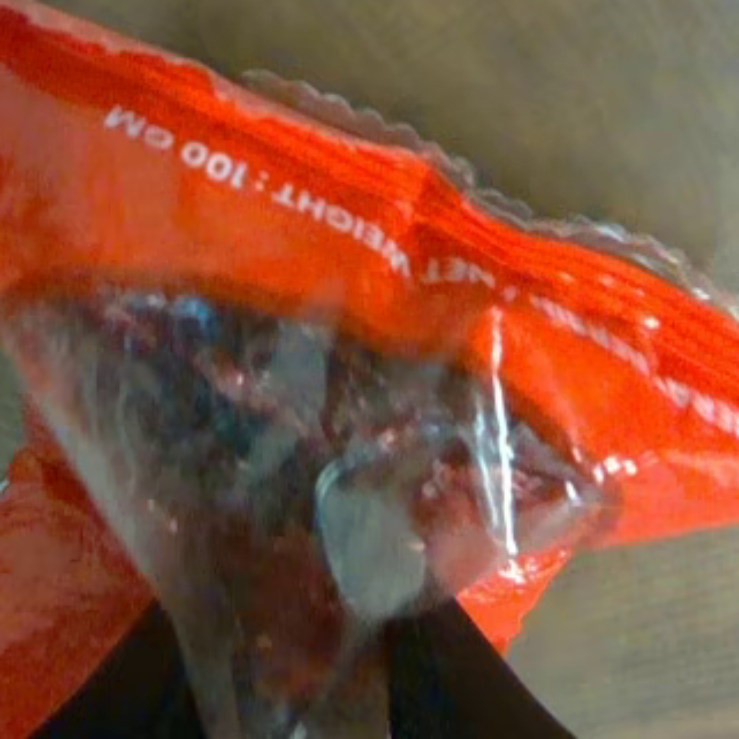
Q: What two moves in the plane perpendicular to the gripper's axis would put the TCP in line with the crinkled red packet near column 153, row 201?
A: 2.0 cm to the left, then 4.4 cm up
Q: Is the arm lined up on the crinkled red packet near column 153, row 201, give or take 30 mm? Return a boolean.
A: false
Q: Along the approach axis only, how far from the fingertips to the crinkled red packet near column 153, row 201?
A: 2.5 cm
